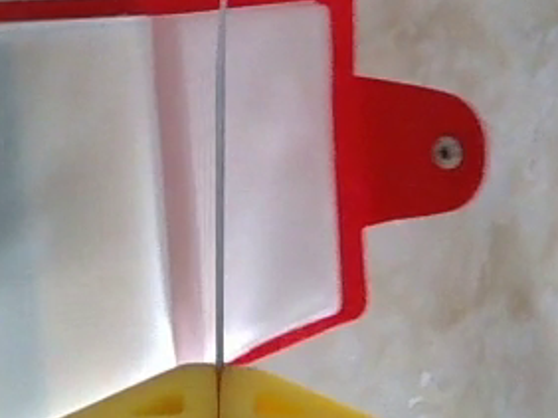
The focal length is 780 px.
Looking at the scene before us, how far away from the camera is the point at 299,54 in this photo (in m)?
0.220

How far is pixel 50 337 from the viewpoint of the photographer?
0.175 m

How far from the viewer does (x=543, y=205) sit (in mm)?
398

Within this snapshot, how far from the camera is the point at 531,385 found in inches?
16.13

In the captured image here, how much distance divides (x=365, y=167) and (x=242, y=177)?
4.6 centimetres

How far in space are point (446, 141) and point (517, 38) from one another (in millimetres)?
160

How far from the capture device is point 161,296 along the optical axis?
19.8 centimetres

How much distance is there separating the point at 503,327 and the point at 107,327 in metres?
0.243

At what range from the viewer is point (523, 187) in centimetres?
37.8

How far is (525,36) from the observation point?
1.192 ft

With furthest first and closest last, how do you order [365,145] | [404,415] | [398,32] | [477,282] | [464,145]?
[477,282], [404,415], [398,32], [365,145], [464,145]

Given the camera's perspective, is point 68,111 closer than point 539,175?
Yes

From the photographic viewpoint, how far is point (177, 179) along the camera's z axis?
19.7 centimetres

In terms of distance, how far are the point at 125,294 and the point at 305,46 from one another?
3.41 inches

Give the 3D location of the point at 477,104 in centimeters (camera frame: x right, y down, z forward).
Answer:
(8.4, -4.5, 33.6)

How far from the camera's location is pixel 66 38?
16.6 centimetres

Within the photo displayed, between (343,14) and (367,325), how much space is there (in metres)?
0.118

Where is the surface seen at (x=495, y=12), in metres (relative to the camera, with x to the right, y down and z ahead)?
(0.094, -0.085, 0.340)

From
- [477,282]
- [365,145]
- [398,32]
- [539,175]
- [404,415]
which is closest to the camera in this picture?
[365,145]

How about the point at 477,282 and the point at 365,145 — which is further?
the point at 477,282

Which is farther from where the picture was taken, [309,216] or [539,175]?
[539,175]

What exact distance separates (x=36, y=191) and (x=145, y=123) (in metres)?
0.033

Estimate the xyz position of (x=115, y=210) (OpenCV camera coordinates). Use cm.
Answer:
(-3.9, 0.0, 18.3)
